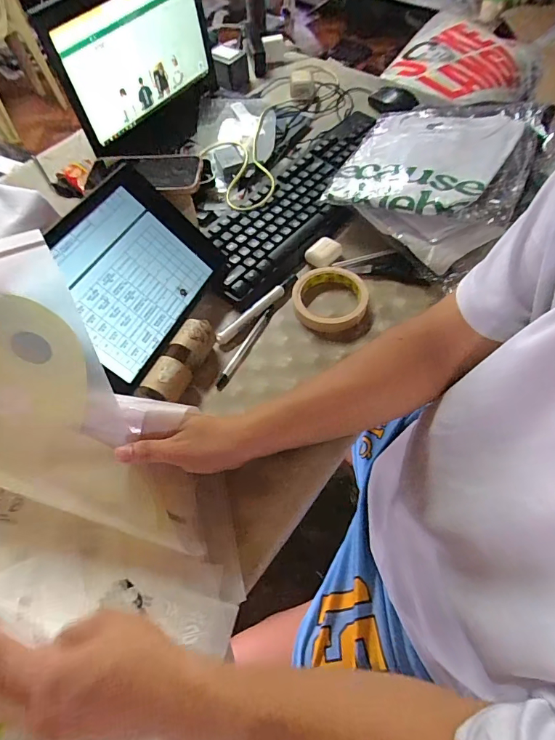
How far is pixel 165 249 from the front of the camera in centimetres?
50.4

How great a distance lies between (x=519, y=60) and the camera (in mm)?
1083

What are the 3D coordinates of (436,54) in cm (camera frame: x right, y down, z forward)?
(39.7, -78.6, 103.1)

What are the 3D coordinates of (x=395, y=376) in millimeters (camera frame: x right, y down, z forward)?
(116, 7, 405)

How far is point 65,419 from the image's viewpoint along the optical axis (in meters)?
0.362

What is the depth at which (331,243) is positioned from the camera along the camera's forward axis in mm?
589

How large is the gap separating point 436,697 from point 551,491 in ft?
0.550

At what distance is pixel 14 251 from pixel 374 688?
46.6 centimetres

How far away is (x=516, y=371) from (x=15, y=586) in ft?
1.471

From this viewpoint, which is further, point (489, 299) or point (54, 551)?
point (54, 551)

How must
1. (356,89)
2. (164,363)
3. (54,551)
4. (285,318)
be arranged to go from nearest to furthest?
(54,551)
(164,363)
(285,318)
(356,89)

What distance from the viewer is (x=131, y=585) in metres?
0.366

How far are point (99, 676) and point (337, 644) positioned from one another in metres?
0.372

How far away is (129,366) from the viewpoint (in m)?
0.446

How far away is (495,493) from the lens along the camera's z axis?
0.318 m

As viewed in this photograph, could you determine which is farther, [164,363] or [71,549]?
[164,363]

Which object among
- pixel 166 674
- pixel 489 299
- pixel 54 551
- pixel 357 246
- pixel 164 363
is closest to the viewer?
pixel 166 674

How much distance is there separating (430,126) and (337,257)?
0.254 meters

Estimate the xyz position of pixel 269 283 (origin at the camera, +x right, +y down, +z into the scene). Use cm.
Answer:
(-1.0, -11.7, 56.1)

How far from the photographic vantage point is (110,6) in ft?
1.989

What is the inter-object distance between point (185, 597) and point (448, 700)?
8.46 inches

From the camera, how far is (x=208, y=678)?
272mm

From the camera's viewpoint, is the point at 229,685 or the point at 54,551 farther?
the point at 54,551
